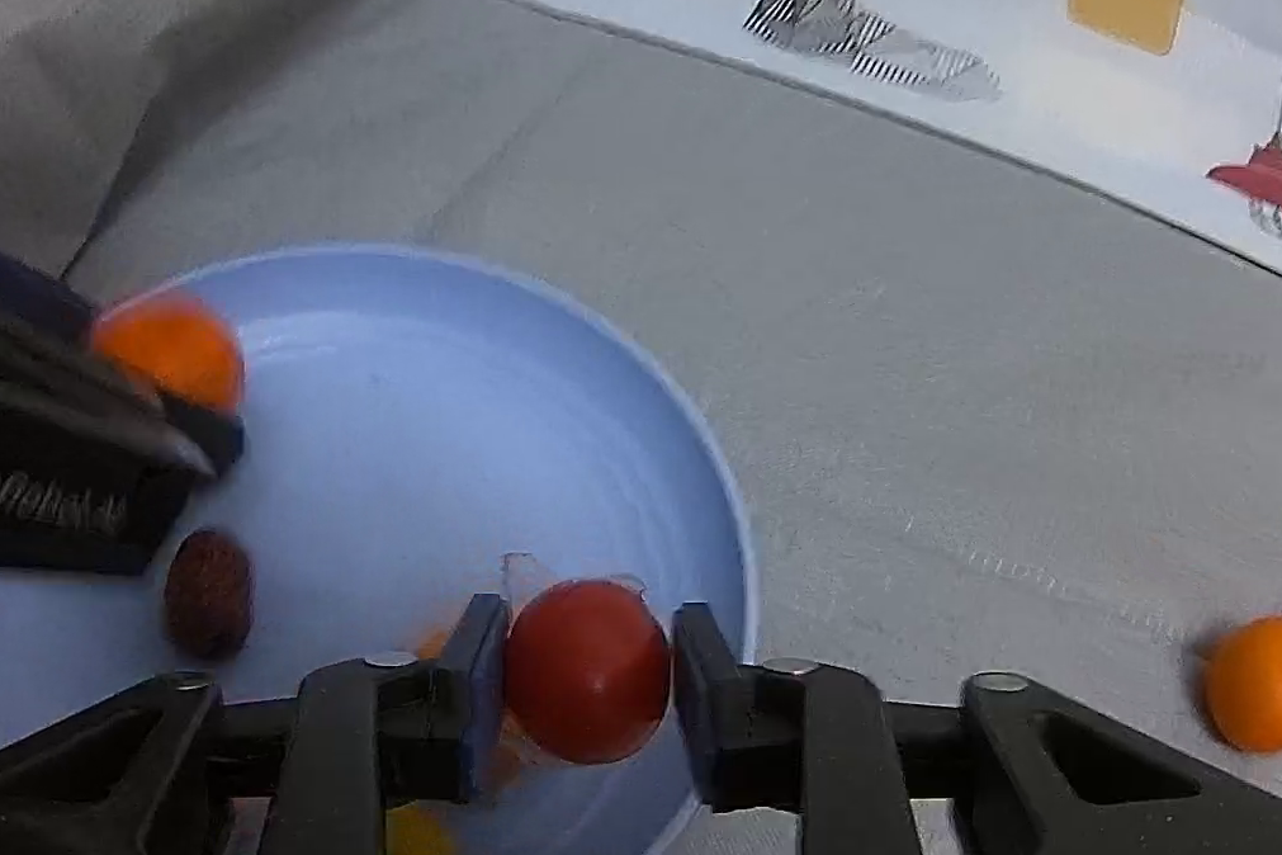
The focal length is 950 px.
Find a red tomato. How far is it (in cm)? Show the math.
Pixel: (583, 657)
Opposite edges: (587, 580), (587, 764)
Span in pixels = 764 - 580 = 184 px
Physical span ≈ 2.6 cm
Distance from the camera = focal length × physical span / span in pixels = 950 × 2.6 / 184 = 13.4 cm
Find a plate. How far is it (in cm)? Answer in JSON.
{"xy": [443, 416], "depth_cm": 24.5}
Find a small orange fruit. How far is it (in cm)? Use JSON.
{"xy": [1267, 674], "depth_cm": 19.1}
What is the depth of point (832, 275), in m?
0.306
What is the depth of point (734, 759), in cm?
9.4
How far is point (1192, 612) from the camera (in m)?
0.226
